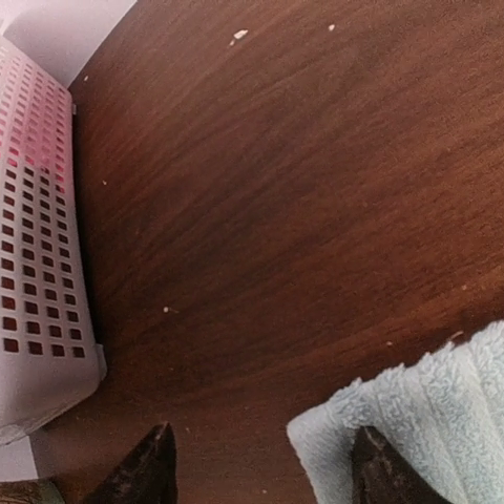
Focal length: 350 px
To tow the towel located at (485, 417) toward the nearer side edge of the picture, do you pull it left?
no
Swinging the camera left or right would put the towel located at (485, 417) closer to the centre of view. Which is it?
right
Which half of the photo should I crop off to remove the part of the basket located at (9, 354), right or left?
left
